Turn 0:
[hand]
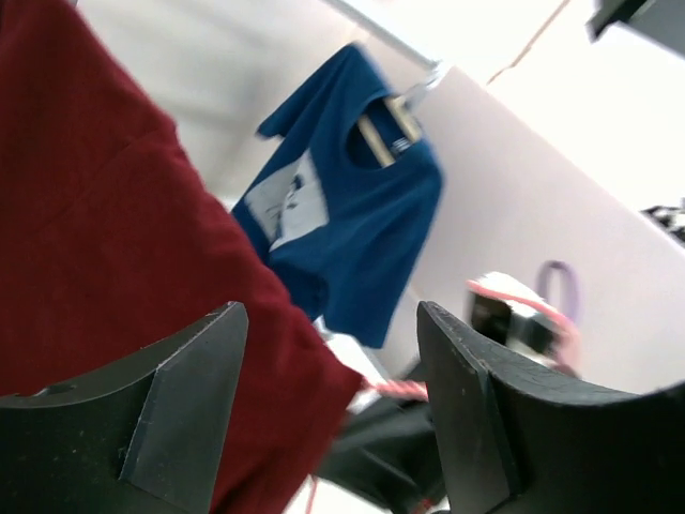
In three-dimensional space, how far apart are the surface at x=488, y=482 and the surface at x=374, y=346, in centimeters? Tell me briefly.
I'd say 63cm.

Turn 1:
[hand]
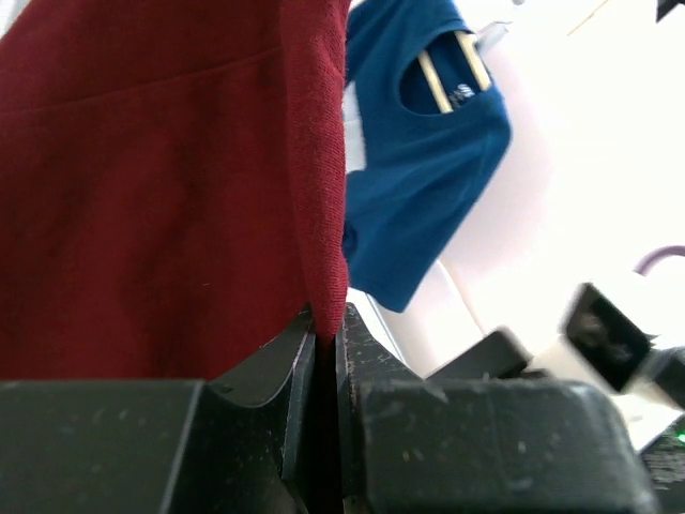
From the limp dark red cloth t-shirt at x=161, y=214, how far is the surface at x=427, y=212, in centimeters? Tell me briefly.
About 45cm apart.

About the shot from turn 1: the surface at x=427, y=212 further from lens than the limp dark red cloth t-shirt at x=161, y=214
yes

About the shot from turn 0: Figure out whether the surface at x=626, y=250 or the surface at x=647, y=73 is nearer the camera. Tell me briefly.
Should be the surface at x=626, y=250.

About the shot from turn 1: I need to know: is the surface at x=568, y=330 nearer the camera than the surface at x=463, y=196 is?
yes

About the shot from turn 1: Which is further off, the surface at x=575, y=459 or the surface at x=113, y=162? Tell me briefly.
The surface at x=113, y=162 is deeper.

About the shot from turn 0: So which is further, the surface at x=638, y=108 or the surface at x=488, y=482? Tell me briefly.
The surface at x=638, y=108 is more distant.

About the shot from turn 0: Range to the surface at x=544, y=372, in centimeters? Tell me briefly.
Around 8cm.

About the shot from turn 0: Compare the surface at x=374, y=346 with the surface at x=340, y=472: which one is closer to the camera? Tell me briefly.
The surface at x=340, y=472, I think.

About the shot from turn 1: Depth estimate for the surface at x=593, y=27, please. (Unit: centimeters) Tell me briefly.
Depth: 129cm.

